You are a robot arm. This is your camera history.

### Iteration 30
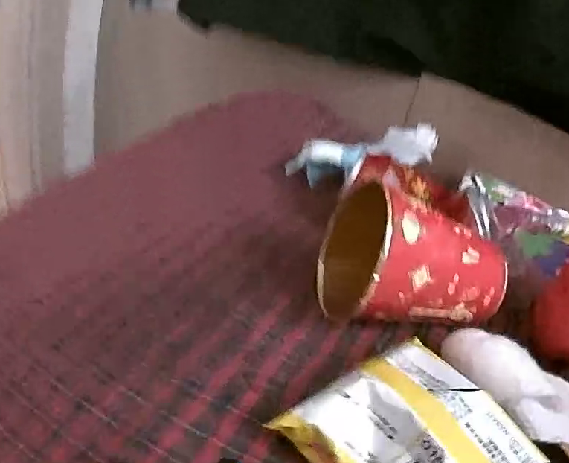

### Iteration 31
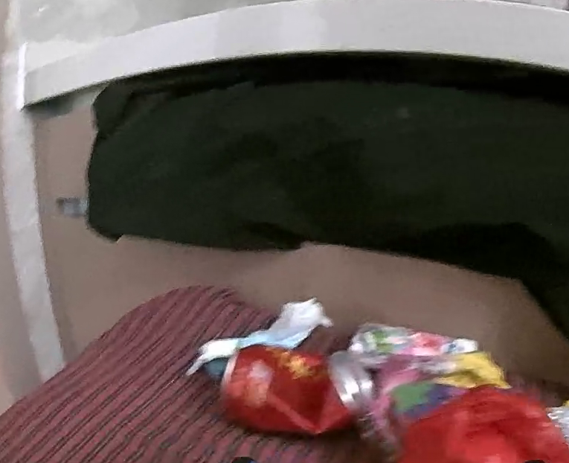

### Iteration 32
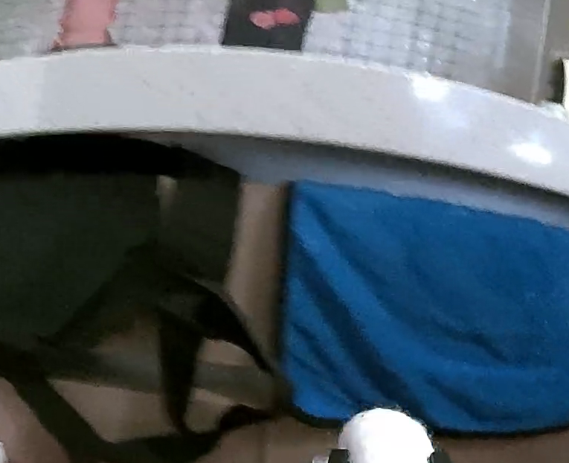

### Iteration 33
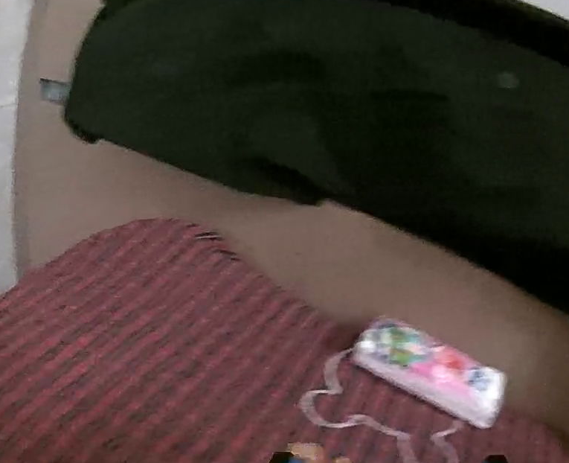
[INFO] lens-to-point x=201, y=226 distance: 43.3 centimetres
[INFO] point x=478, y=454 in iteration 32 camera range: 32.1 centimetres
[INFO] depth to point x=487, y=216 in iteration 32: 28.9 centimetres
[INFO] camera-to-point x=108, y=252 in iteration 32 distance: 29.0 centimetres
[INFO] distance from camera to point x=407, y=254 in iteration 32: 28.8 centimetres
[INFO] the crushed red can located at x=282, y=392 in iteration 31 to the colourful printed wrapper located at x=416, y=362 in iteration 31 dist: 10.9 centimetres
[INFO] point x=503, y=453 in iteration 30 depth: 13.2 centimetres
